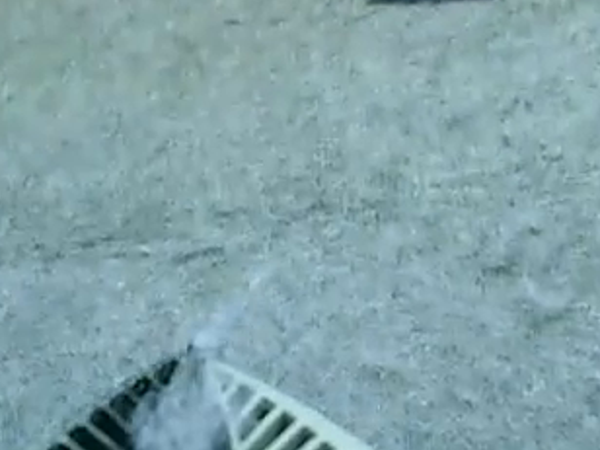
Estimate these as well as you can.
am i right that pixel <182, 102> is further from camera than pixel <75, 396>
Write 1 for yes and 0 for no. 1
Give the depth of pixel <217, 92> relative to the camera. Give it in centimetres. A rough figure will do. 32
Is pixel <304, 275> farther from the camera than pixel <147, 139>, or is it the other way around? pixel <147, 139>
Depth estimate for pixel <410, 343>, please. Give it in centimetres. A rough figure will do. 25
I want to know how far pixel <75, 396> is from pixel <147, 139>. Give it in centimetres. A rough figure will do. 10
